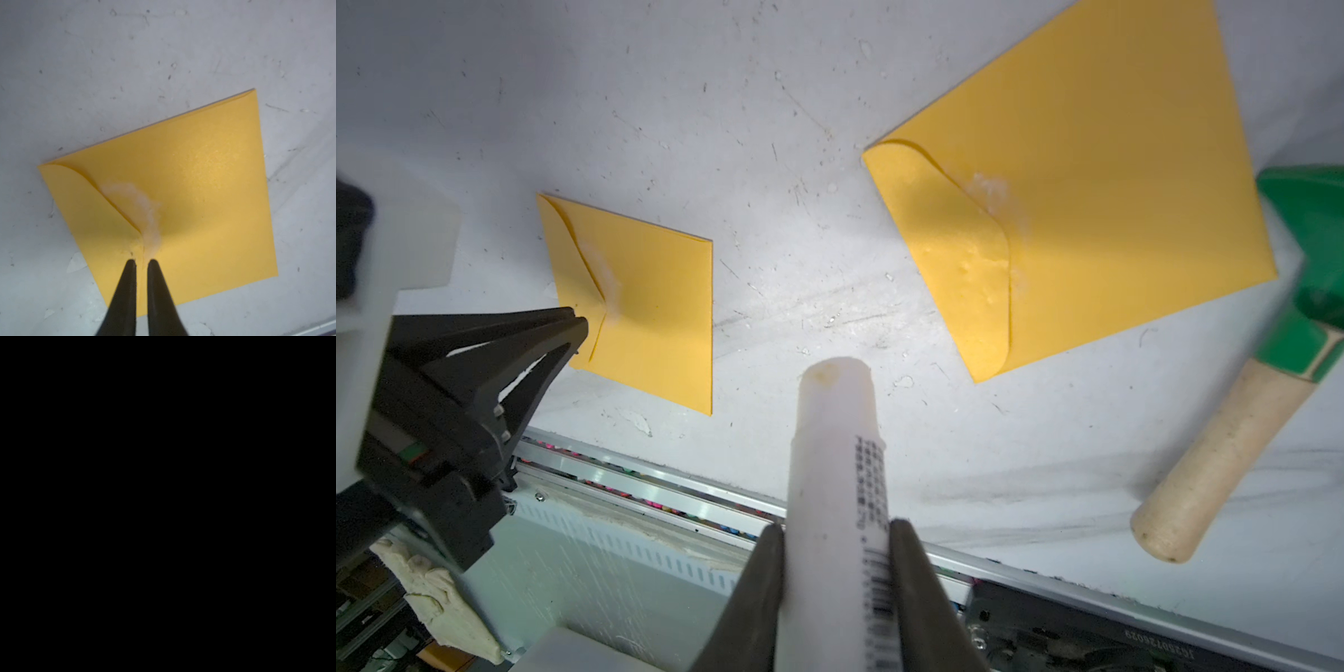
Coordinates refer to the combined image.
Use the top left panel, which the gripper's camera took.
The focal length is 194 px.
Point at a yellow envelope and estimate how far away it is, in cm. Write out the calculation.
Position in the image: (201, 185)
Edge pixels: (79, 248), (266, 182)
Size in the image = sqrt((266 - 79)^2 + (248 - 182)^2) = 198 px
Real size ≈ 11.0 cm
Distance = focal length * real size / size in the image = 194 * 11.0 / 198 = 10.8 cm
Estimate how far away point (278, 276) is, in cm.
12.5
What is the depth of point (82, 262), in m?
0.116
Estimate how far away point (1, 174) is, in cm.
9.8
